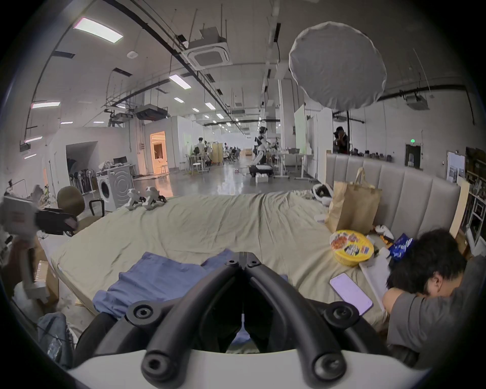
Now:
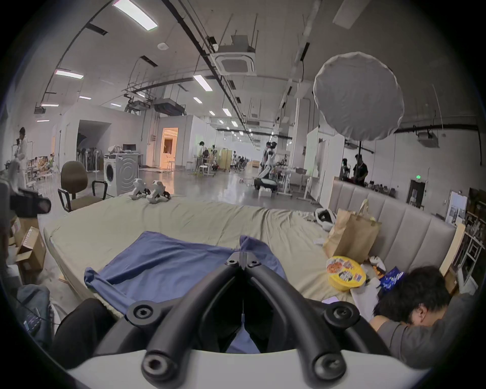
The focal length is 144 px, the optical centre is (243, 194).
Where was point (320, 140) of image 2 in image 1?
[308, 117]
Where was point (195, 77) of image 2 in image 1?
[171, 77]
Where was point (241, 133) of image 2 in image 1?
[228, 124]
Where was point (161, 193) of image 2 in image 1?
[156, 198]
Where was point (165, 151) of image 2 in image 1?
[157, 156]
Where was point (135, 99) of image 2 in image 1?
[116, 112]
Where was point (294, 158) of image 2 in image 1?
[285, 139]
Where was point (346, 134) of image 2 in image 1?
[331, 106]
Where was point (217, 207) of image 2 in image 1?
[213, 200]
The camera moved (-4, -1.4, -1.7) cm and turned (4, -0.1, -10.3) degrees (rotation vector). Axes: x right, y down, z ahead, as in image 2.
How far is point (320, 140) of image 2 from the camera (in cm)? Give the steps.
In image 1: (308, 117)
Lens distortion: too large to triangulate
Depth ≈ 385.7 cm
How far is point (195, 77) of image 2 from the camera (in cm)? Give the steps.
In image 1: (171, 77)
Lens distortion: too large to triangulate
Depth ≈ 333.0 cm
